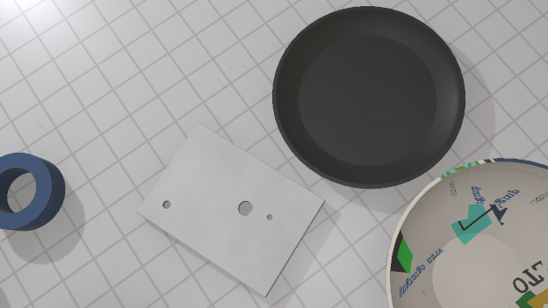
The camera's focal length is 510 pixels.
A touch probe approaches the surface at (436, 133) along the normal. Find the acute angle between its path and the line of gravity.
28°
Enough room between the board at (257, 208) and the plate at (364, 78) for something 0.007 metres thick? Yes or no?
yes
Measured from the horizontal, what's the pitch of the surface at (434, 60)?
29°
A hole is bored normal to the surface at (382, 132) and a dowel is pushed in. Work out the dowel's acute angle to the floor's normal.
0°
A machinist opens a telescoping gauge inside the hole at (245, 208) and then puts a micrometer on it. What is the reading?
0.011 metres
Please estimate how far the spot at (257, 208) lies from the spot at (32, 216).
0.154 metres
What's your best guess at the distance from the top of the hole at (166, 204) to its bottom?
0.004 metres
